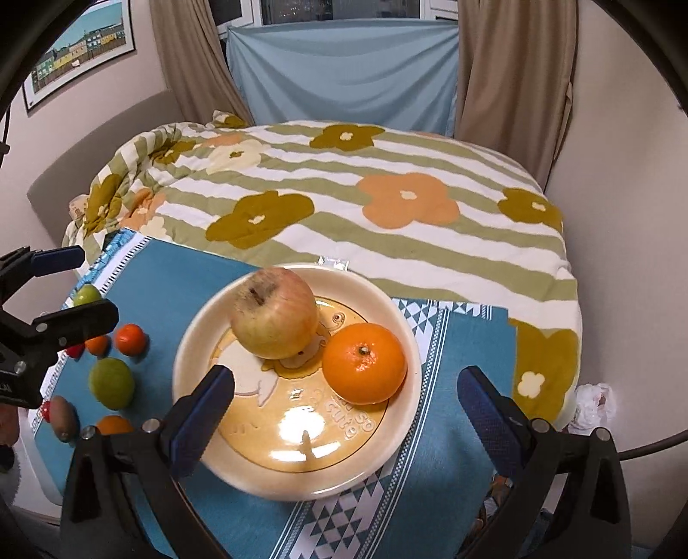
[request] Where along the depth axis is the small orange at (364,361), counting from the camera?
[reply] approximately 0.166m
[request] With the gripper opened to 0.09m, will the small orange at (364,361) fit between the fingers?
[reply] yes
[request] Tell me the distance from the viewpoint to the cream oval dish.
[reply] approximately 0.179m
